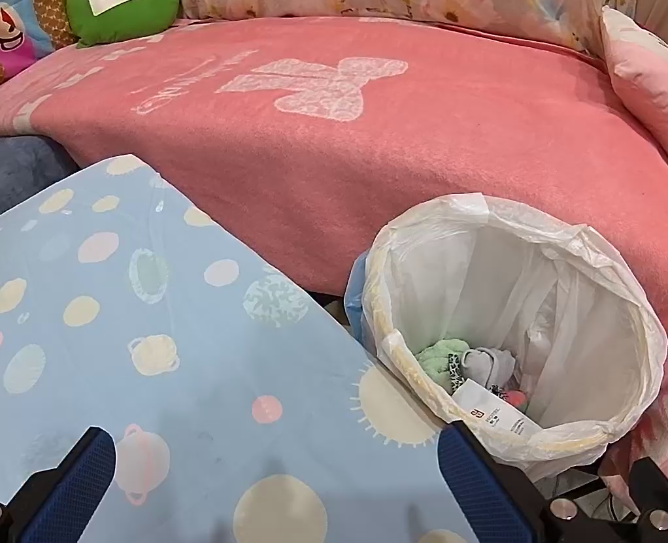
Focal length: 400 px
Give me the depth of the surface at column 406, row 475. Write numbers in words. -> Two hundred six millimetres.
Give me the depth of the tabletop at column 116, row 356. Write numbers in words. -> Two hundred fifty-five millimetres.
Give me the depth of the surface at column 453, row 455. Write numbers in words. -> Ninety-six millimetres.
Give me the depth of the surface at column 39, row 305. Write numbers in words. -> Two hundred eighty-seven millimetres.
